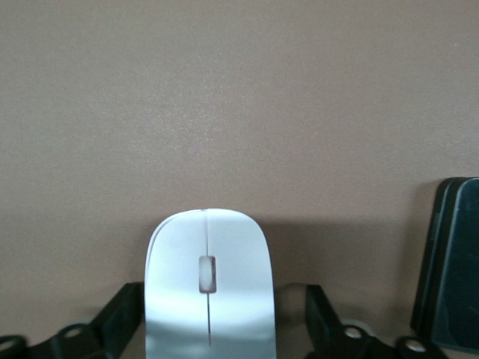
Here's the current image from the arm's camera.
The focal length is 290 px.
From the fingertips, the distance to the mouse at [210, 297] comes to 0.037 metres.
